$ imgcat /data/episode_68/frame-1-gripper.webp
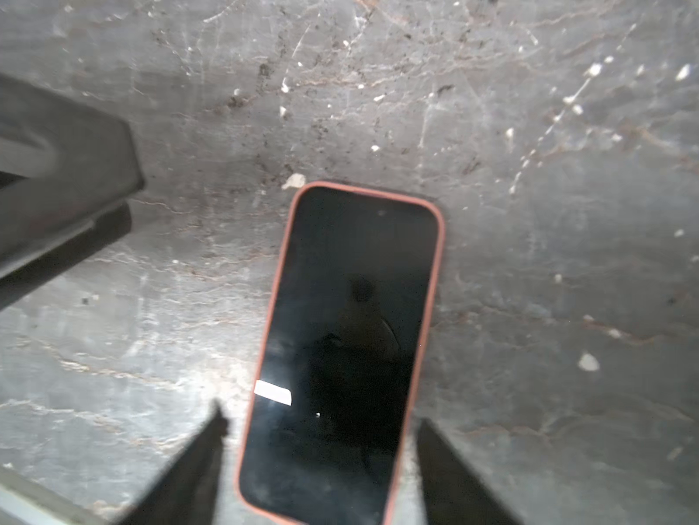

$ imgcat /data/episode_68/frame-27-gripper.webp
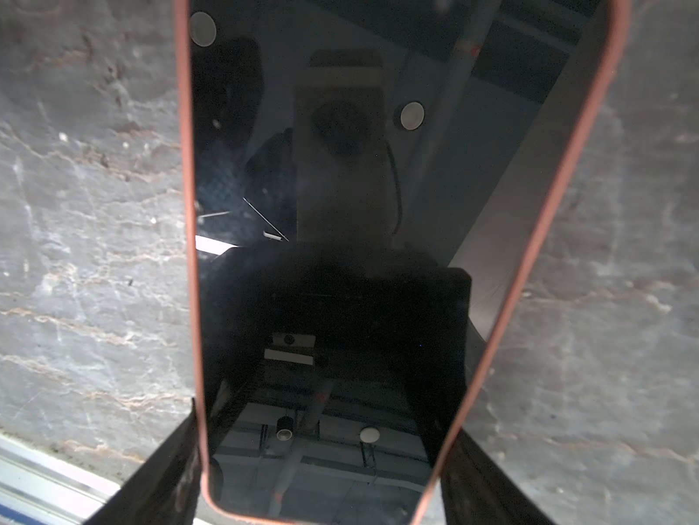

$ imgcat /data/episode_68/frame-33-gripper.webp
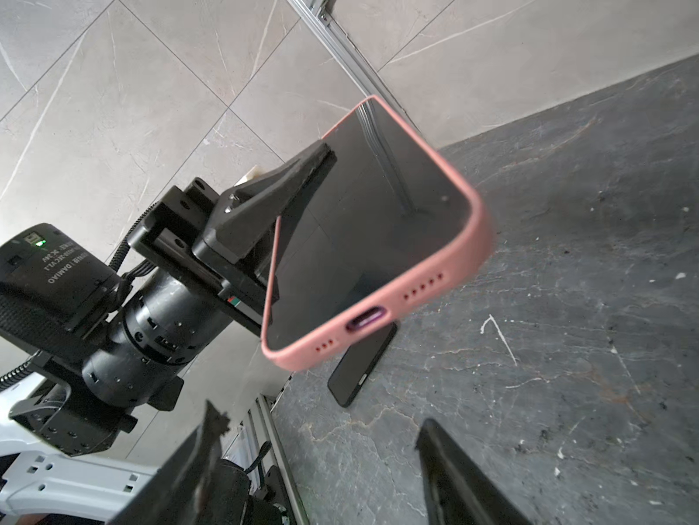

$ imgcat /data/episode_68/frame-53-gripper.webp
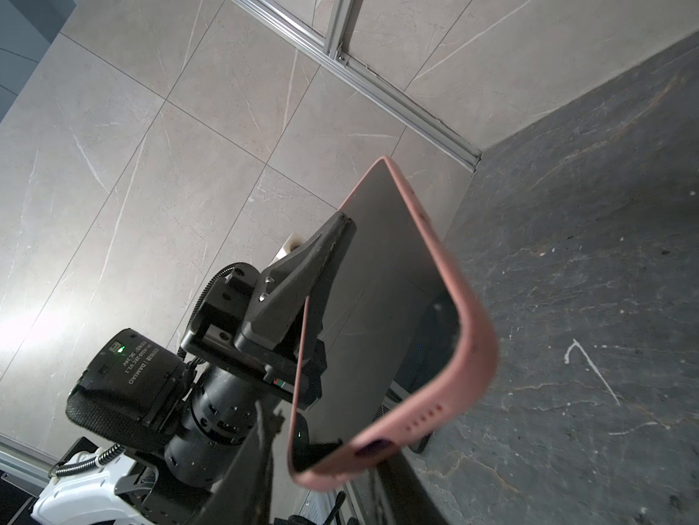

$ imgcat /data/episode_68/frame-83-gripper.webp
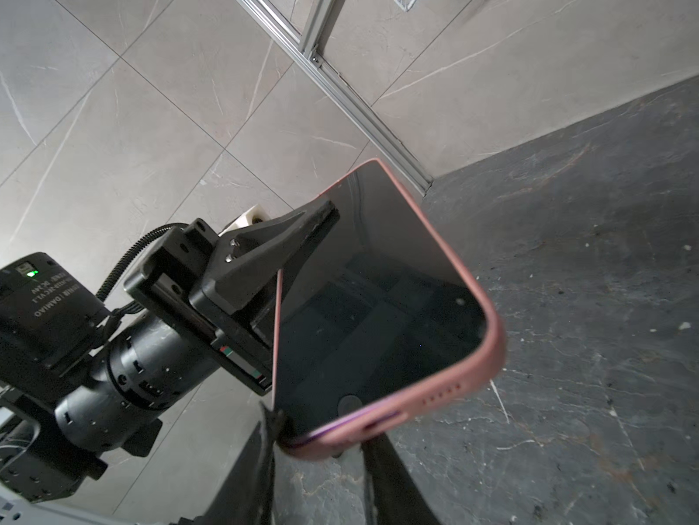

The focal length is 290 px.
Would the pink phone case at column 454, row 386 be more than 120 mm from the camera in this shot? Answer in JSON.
{"answer": false}
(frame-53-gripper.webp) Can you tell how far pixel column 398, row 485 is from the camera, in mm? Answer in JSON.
{"answer_mm": 71}
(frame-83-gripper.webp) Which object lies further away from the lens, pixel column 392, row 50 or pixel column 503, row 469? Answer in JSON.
{"answer": "pixel column 392, row 50"}
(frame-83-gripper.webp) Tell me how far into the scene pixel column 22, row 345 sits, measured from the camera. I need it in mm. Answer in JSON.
{"answer_mm": 129}
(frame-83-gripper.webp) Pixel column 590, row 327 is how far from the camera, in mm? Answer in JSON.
{"answer_mm": 286}
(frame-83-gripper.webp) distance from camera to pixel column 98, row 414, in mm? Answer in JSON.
{"answer_mm": 147}
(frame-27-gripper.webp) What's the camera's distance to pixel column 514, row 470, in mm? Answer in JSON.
{"answer_mm": 103}
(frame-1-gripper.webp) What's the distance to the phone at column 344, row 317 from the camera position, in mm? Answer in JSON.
{"answer_mm": 147}
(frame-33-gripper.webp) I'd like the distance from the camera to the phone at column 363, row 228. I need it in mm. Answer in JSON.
{"answer_mm": 97}
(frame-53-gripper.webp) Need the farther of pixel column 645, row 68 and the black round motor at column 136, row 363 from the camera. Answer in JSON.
{"answer": "pixel column 645, row 68"}
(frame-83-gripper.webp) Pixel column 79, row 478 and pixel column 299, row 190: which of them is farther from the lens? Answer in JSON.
{"answer": "pixel column 299, row 190"}
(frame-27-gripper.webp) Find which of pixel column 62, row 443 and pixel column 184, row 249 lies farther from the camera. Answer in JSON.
{"answer": "pixel column 62, row 443"}
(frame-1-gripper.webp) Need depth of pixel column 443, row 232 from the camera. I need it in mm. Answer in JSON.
{"answer_mm": 150}
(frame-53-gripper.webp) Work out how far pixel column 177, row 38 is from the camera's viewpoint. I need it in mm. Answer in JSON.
{"answer_mm": 619}
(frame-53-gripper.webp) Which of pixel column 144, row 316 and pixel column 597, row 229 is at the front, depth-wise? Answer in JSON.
{"answer": "pixel column 597, row 229"}
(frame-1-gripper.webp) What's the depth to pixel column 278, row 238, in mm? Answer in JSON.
{"answer_mm": 153}
